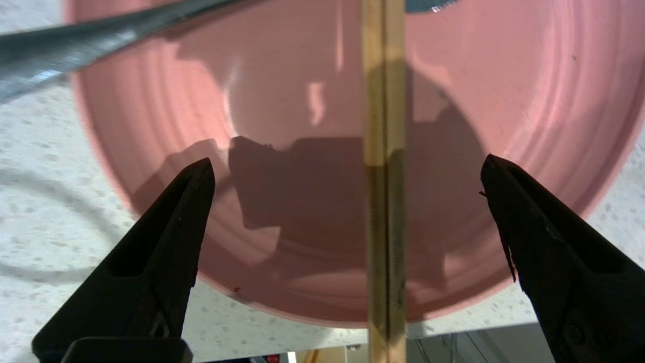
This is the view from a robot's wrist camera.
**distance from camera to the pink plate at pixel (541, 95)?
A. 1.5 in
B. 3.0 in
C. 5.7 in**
C

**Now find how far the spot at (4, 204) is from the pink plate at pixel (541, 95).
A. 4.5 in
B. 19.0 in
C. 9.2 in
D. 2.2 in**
C

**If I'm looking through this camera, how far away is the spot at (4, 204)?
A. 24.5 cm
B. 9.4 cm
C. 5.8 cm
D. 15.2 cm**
D

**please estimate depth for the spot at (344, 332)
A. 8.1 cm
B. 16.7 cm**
B

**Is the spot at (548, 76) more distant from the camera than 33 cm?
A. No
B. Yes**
A

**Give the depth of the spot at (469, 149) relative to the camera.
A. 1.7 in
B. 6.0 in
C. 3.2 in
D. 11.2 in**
B

